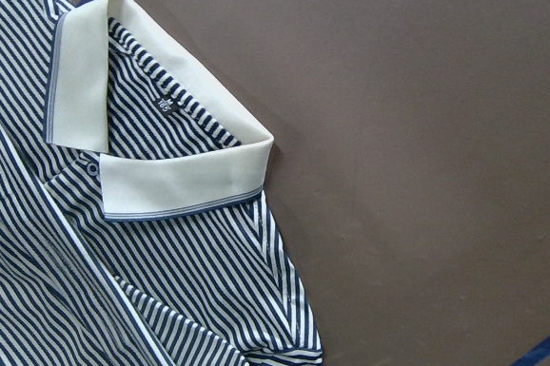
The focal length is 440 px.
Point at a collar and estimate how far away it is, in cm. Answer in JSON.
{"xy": [169, 187], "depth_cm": 31.6}
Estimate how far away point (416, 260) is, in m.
0.30
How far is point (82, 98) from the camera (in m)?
0.32
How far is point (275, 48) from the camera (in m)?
0.31
